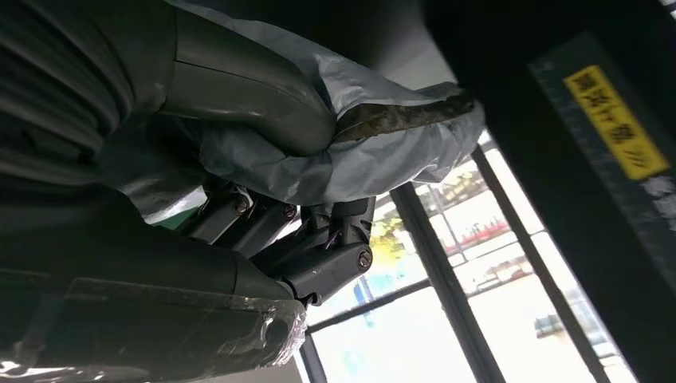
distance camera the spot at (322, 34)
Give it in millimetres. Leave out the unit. 317
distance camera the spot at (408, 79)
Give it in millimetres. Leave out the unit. 468
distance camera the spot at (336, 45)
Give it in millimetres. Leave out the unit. 341
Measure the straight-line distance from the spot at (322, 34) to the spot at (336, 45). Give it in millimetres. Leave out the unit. 27
